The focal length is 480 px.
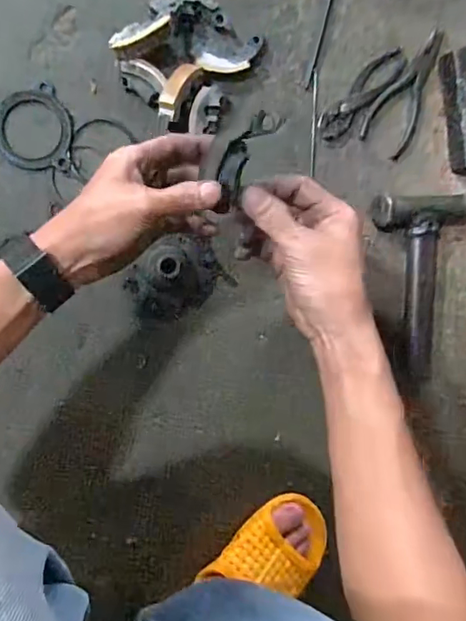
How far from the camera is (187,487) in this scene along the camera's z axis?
527 mm

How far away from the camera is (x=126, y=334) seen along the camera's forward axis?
1.605 feet

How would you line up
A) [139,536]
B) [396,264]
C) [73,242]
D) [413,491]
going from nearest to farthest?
1. [73,242]
2. [413,491]
3. [139,536]
4. [396,264]

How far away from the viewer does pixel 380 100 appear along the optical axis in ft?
1.768

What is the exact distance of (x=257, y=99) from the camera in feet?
1.620

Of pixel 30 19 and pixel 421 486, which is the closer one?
pixel 421 486

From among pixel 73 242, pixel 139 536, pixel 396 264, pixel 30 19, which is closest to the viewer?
pixel 73 242

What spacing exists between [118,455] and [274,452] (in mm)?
171

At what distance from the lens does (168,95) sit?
44.0 cm

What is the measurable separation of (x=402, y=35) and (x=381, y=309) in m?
0.299

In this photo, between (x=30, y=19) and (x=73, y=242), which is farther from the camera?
(x=30, y=19)

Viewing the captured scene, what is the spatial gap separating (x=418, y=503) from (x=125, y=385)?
0.289m

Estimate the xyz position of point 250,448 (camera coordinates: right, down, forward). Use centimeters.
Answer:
(1.7, 15.2, 54.2)

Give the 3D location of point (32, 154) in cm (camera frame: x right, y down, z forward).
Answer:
(-19.5, -15.1, 44.4)

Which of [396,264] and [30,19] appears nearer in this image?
[30,19]

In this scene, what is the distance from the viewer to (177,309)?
1.641 ft

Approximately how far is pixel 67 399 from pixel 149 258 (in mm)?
169

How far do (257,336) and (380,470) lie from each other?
21.8cm

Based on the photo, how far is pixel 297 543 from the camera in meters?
0.536

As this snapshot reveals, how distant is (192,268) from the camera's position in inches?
19.50

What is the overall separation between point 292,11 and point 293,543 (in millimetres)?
561

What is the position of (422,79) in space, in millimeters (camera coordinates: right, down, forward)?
(204, -253, 551)

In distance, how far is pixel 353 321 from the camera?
1.081 feet
